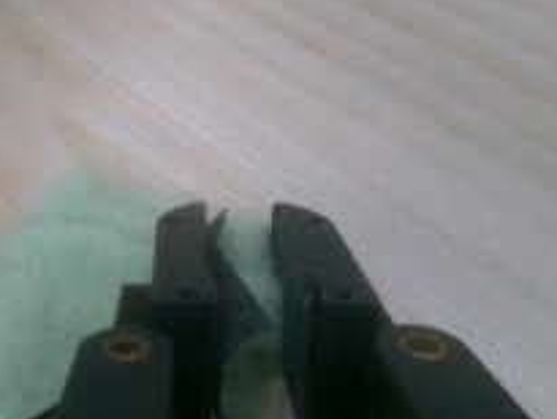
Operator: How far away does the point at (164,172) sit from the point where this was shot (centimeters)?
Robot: approx. 14.2 cm
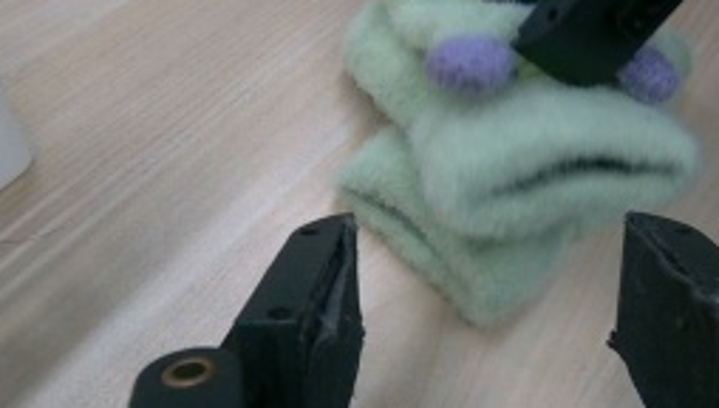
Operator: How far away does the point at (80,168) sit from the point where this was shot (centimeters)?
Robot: approx. 16.7 cm
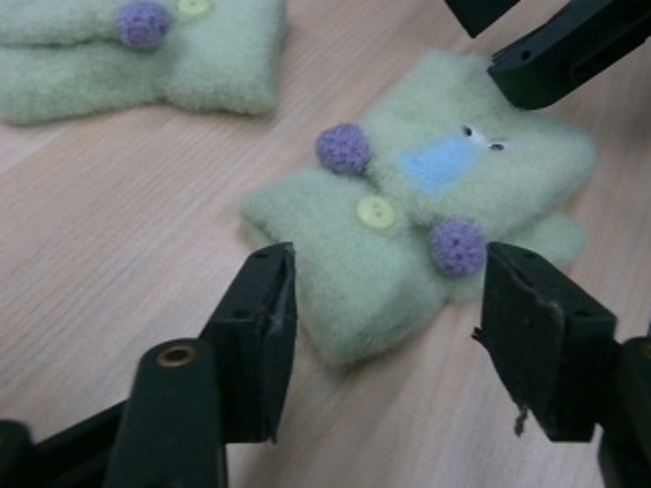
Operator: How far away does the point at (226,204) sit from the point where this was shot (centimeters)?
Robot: approx. 14.1 cm
